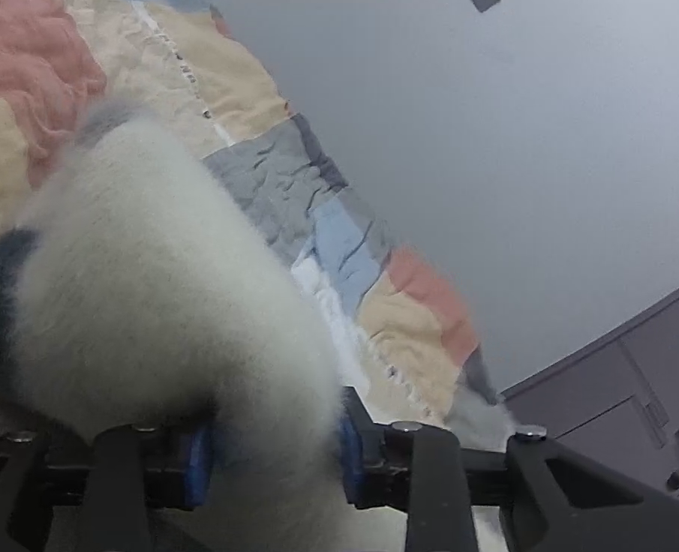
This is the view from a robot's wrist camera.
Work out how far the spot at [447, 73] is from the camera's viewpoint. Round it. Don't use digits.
One hundred seventy-seven centimetres.
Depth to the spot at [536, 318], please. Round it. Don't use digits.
Two hundred five centimetres.
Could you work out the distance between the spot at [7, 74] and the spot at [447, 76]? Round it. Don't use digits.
One hundred sixty-five centimetres.
